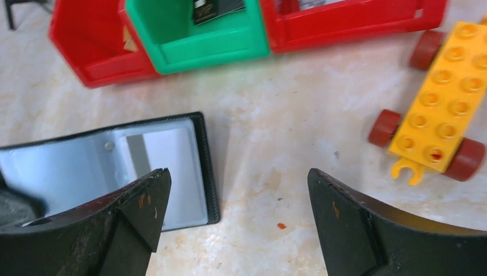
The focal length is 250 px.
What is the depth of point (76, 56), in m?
0.288
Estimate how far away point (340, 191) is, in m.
0.104
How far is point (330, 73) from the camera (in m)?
0.216
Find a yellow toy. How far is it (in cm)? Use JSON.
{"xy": [430, 148], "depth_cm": 15.1}
